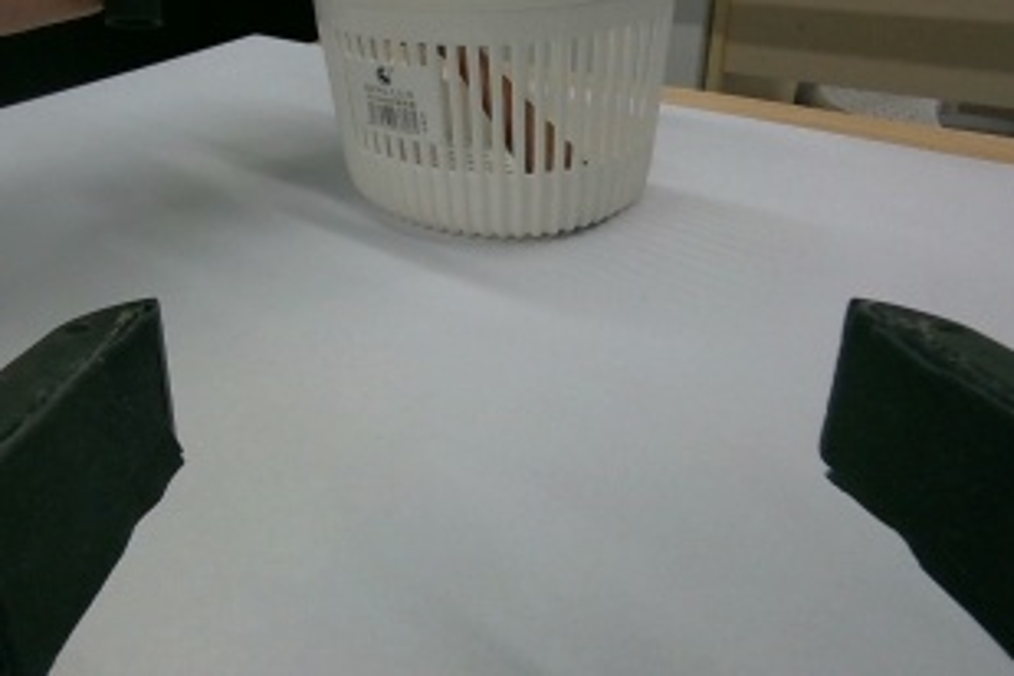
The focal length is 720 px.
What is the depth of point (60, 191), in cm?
38.3
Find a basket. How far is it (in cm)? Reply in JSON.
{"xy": [493, 86], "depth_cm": 26.4}
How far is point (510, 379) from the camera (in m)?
0.23
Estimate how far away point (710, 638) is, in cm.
15.0
